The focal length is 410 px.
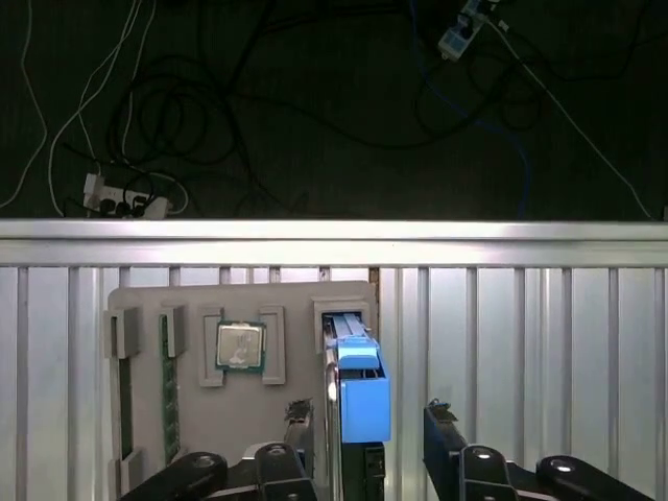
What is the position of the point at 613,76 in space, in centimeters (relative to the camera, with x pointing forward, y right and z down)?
(116.8, 80.0, -51.1)

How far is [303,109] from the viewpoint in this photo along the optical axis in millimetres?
1126

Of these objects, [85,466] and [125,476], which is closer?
[125,476]

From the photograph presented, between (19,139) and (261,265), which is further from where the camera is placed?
(19,139)

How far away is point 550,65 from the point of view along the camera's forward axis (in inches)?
45.52

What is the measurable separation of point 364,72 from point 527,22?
0.485 m

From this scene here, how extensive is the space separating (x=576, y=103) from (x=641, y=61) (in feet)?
0.746

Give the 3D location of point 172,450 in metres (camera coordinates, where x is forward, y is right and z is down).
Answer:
(0.301, -0.119, 0.143)

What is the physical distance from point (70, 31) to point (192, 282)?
119.2 cm

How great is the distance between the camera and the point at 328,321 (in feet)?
0.941

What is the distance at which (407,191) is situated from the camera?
1.143 meters

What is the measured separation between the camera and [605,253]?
1.096 ft

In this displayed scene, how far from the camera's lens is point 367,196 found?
1138 millimetres

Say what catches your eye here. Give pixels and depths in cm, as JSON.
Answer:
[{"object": "grey tray", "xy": [199, 419], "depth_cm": 31.6}, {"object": "chip", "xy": [238, 346], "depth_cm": 30.5}]

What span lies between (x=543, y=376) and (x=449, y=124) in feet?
3.107

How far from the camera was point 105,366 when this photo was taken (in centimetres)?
32.1

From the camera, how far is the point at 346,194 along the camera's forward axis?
44.68 inches

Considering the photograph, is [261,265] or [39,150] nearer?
[261,265]
